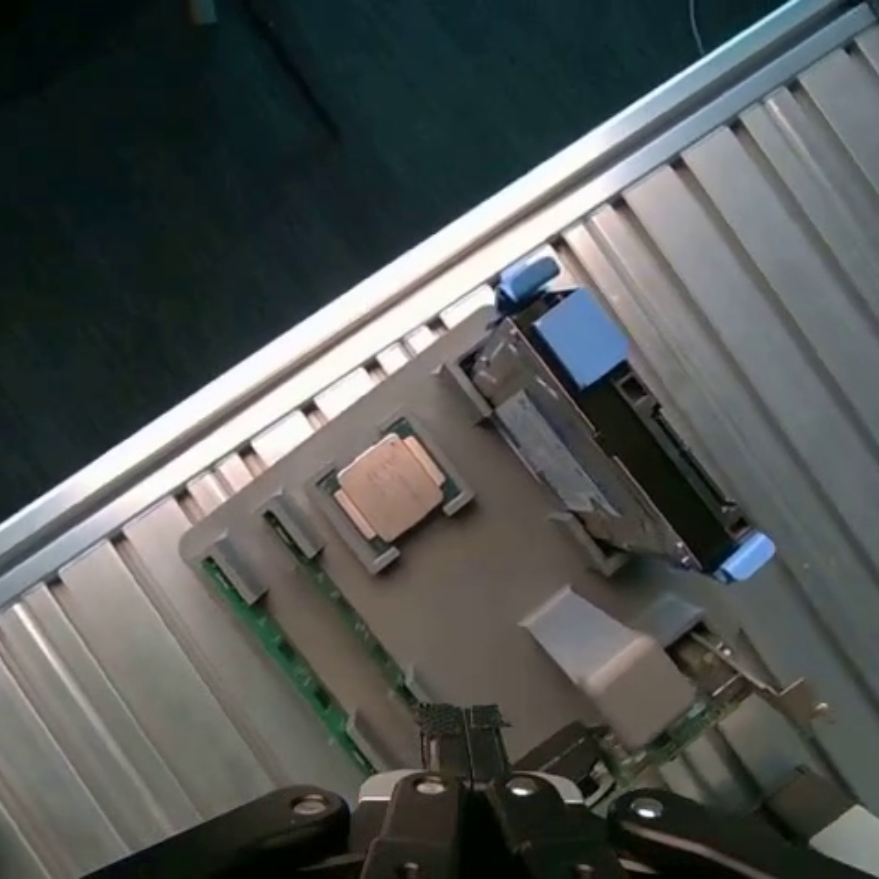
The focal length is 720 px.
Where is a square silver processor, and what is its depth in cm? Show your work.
Pixel: (389, 489)
Edge pixels: (351, 517), (430, 458)
Size in pixels = sqrt((430 - 351)^2 + (517 - 458)^2) = 99 px
True size: about 4.9 cm
Distance from the camera = focal length * true size / size in pixels = 720 * 4.9 / 99 = 35.6 cm
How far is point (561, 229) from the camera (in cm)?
38.8
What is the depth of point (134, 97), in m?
1.24
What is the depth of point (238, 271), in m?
1.23
